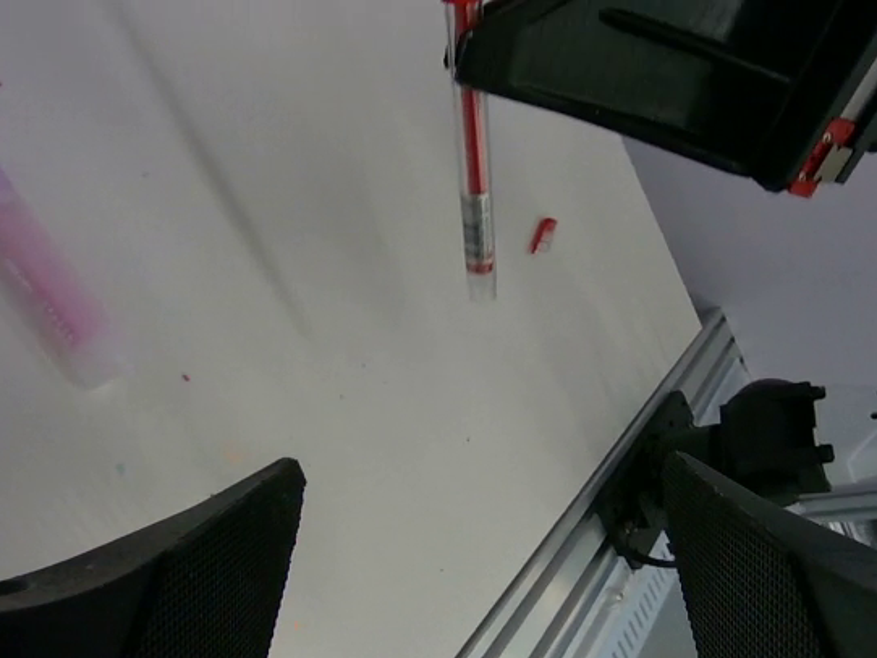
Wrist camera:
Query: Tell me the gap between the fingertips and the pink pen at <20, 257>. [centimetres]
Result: 20.7 cm.
